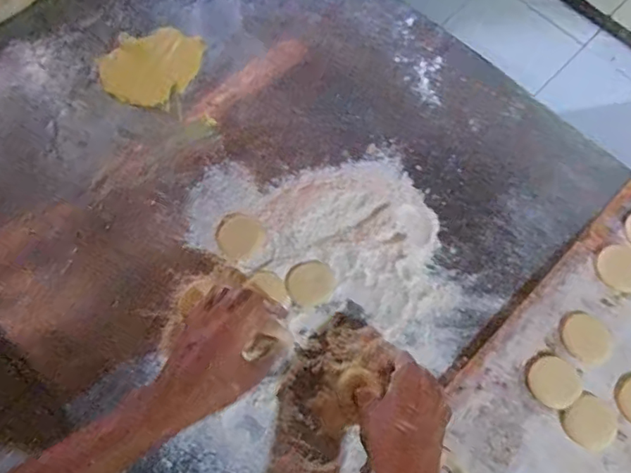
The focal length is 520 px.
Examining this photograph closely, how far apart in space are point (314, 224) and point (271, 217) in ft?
0.168

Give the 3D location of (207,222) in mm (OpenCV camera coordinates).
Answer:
(-124, -16, 583)

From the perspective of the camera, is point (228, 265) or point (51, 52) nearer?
point (228, 265)

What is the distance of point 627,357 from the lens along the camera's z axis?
53.3cm

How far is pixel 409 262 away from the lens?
1.866 feet

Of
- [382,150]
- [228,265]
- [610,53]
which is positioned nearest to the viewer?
[228,265]

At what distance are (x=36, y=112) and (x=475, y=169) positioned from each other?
1.729ft

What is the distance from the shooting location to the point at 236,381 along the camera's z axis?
442 millimetres

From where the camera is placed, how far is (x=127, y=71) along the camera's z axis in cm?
64.0

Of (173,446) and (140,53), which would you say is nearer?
(173,446)

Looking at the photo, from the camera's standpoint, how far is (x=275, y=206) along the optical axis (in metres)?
0.583

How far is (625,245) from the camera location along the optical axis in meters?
0.575

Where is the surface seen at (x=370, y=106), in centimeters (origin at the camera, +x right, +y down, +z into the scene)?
(6.6, -16.1, 64.7)

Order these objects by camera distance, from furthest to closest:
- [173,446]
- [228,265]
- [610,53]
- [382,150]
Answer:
1. [610,53]
2. [382,150]
3. [228,265]
4. [173,446]

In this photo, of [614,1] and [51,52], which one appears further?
[614,1]

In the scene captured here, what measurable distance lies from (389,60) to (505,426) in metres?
0.452

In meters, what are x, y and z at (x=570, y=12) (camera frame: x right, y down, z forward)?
(0.890, -0.783, 1.848)

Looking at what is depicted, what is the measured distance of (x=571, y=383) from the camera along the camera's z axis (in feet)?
1.709

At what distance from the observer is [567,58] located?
181.2 cm

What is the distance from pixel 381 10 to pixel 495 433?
0.530m

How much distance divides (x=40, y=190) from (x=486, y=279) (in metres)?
0.510

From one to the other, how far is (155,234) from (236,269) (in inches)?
4.12

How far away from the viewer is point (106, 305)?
21.98 inches
